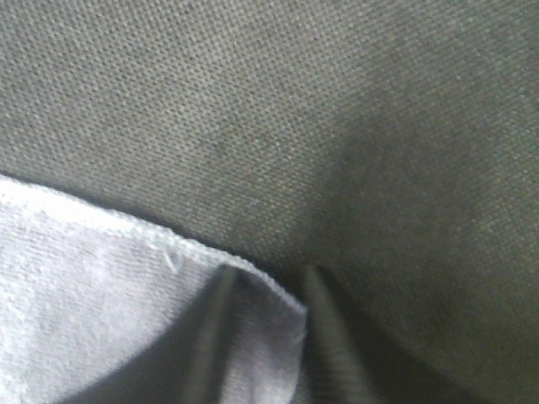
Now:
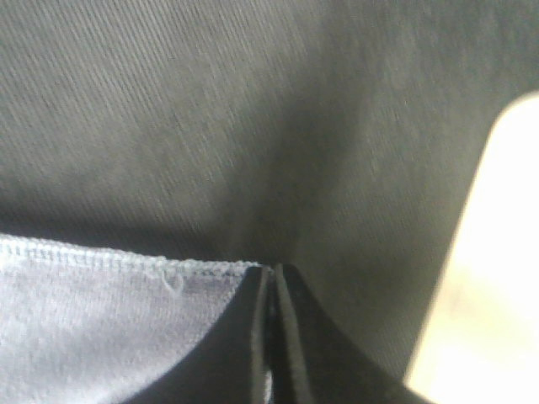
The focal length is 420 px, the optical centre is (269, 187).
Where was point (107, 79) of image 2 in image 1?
[286, 123]
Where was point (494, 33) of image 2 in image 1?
out of view
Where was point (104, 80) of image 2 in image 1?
[283, 124]
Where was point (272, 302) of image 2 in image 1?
on the gripper
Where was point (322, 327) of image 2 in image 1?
on the gripper
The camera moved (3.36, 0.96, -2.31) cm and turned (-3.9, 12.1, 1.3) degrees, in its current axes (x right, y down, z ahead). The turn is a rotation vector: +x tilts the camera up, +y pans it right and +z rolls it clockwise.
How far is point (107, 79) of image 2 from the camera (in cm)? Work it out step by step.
Same point in image 1: (286, 123)
Lens distortion: small
Corrected for the turn = (286, 123) rotated by (3.9, -12.1, -1.3) degrees = (194, 93)
Parallax in x = 194 - 107 = 87 px
Pixels from centre = 194 - 269 = -75 px
Depth = (focal length * move right - pixels from centre * move ahead) / parallax = (420 * 3.36 - (-75) * (-2.31)) / 87 = (1411.2 - 173.25) / 87 = 1237.95 / 87 = 14.2 cm
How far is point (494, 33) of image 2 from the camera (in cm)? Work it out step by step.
Same point in image 1: out of view, so can't triangulate
Estimated depth: about 19.4 cm
